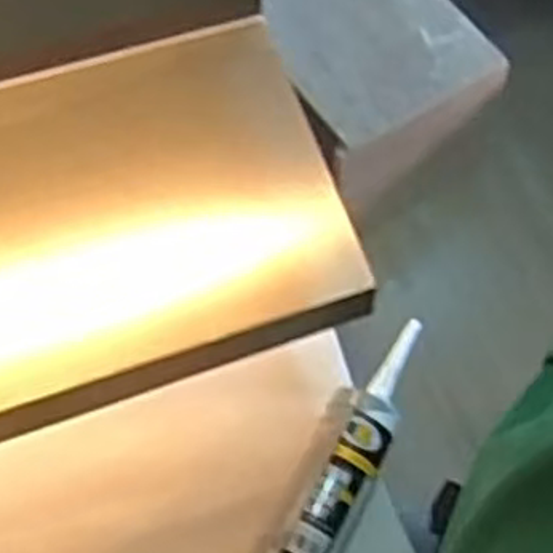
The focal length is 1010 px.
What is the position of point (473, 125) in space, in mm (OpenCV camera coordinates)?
(337, -258, 1696)

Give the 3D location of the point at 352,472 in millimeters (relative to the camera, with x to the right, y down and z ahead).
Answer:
(51, 129, 690)

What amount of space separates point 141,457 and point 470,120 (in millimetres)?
1089

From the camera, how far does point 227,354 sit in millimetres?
552

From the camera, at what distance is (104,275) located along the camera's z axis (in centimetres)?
86.5

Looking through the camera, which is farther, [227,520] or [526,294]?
[526,294]

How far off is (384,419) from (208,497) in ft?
0.45

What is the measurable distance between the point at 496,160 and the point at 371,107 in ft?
1.04

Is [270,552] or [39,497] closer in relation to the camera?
[270,552]

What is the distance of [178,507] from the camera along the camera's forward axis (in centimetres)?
73.5

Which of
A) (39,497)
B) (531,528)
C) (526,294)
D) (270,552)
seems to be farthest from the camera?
(526,294)

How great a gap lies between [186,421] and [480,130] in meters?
1.08

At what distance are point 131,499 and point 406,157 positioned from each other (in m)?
1.06

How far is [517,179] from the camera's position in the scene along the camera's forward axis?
66.48 inches

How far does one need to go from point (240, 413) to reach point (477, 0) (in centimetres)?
111.7

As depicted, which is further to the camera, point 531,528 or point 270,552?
point 270,552

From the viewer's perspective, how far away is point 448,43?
148.3cm

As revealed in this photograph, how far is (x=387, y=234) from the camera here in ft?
5.67

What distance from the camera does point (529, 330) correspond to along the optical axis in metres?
1.70

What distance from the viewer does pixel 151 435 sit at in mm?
760

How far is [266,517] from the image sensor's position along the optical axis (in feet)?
2.36

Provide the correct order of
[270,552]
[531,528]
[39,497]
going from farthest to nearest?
1. [39,497]
2. [270,552]
3. [531,528]

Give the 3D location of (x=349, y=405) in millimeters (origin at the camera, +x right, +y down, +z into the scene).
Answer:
(51, 88, 712)
